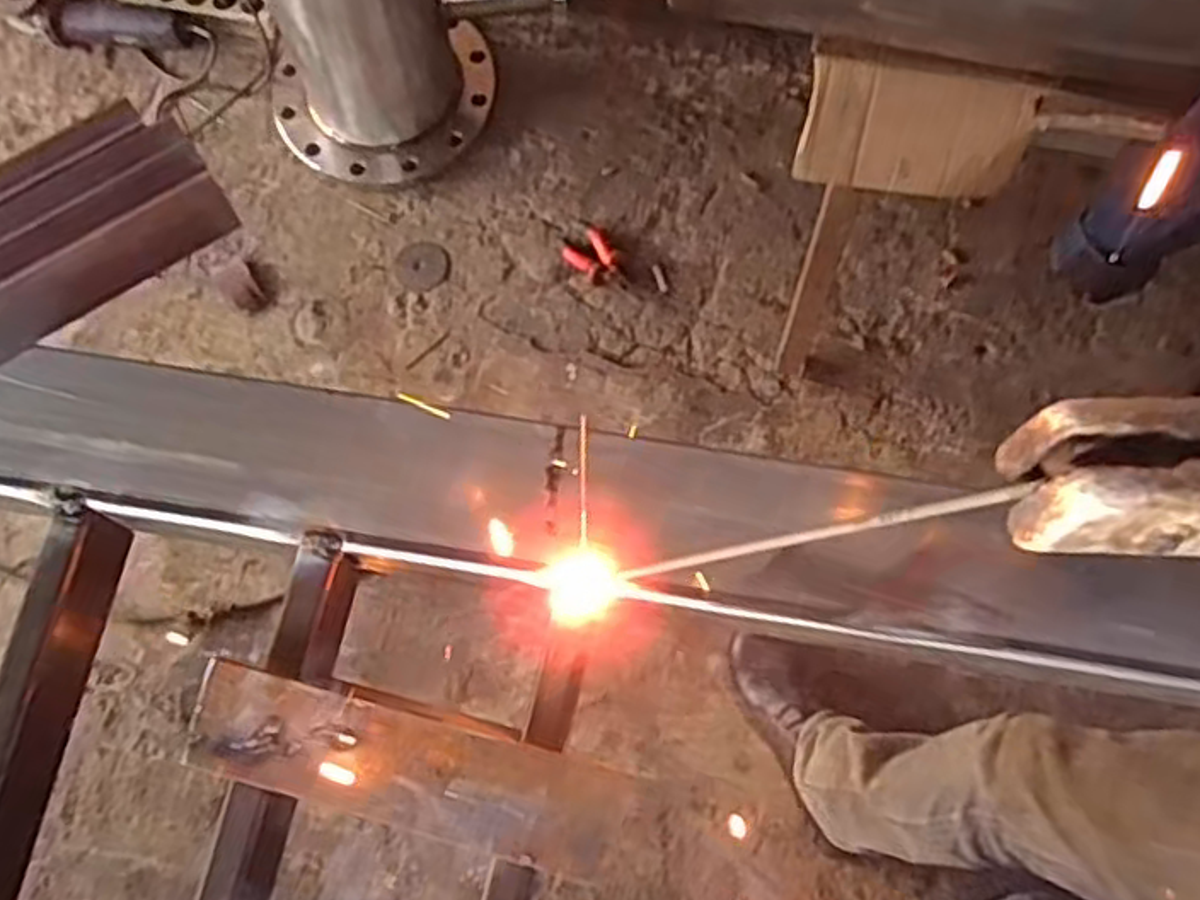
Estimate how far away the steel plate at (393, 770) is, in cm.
30.3
